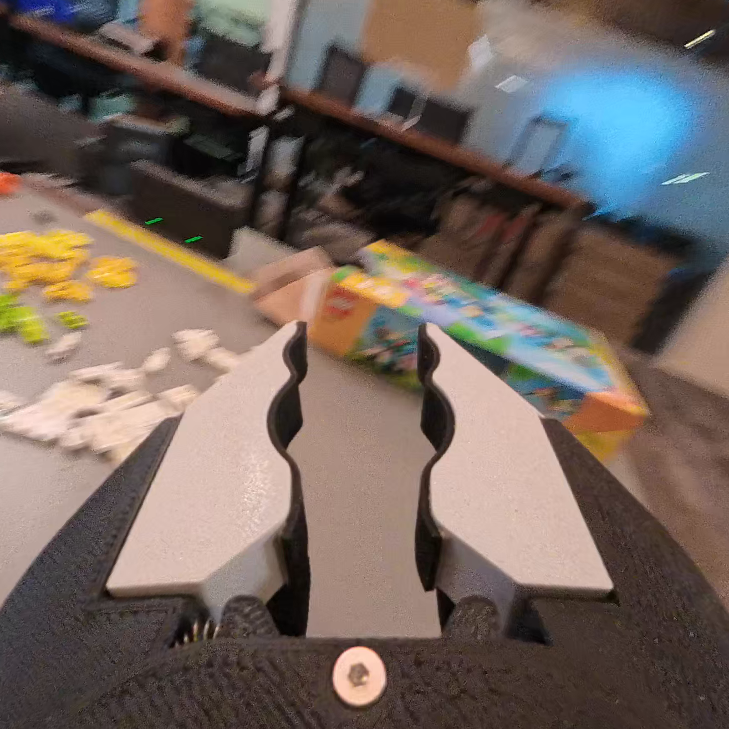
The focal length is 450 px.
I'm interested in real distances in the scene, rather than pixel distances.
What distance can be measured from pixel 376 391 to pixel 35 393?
0.217m

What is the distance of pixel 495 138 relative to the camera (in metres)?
3.483

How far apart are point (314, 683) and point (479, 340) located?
0.318 meters

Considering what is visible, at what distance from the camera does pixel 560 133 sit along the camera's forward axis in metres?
2.051

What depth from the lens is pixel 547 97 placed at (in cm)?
326.8

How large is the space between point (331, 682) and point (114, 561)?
0.038 meters

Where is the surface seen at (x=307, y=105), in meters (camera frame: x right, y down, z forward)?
(-0.194, -0.904, 1.554)

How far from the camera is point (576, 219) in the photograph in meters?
3.486

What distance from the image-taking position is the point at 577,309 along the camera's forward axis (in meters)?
3.653

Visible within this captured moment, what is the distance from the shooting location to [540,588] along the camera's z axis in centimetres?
6.3

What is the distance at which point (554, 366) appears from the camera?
35.6 cm

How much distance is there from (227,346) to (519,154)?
2.344 metres

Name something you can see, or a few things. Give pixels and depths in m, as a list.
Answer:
- box (477, 330): 0.367 m
- yellow strip (171, 251): 0.454 m

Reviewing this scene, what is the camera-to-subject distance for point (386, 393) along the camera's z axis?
0.355m

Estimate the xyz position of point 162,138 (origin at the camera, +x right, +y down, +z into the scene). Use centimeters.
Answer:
(-23.6, -26.5, 52.3)
